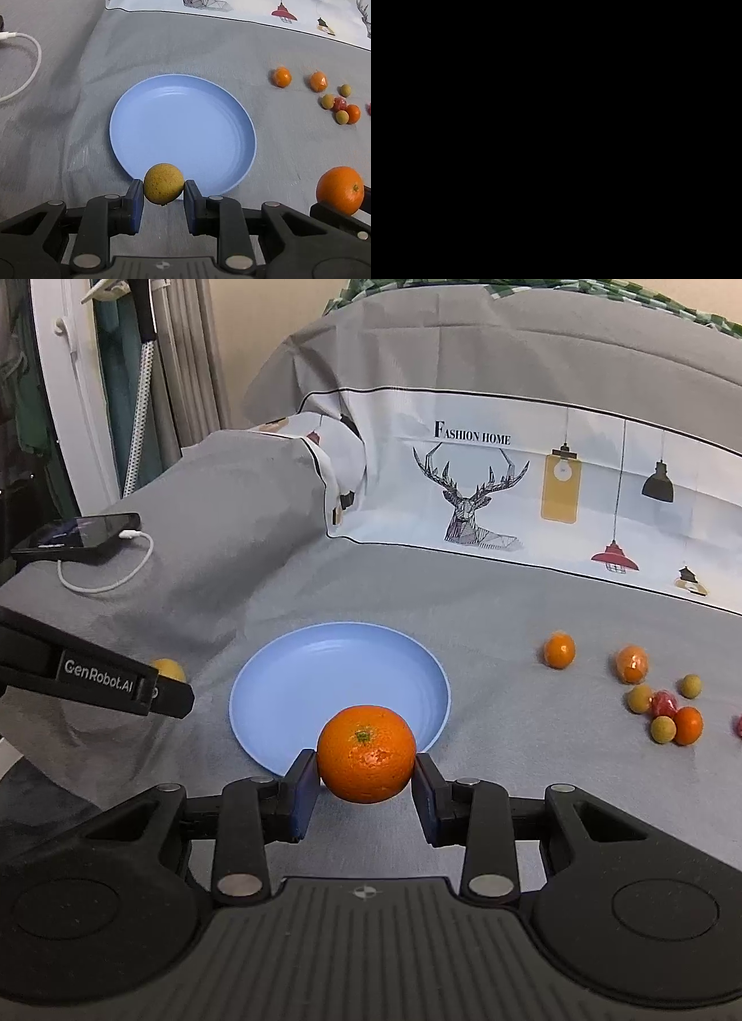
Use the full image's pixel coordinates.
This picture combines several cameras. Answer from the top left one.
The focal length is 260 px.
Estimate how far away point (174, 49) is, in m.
0.475
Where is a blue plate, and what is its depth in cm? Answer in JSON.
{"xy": [183, 120], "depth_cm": 37.3}
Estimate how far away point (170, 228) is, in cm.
29.0
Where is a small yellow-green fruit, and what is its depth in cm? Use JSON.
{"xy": [164, 184], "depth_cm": 14.0}
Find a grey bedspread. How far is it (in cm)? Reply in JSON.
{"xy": [16, 141], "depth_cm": 20.4}
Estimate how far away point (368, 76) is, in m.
0.513
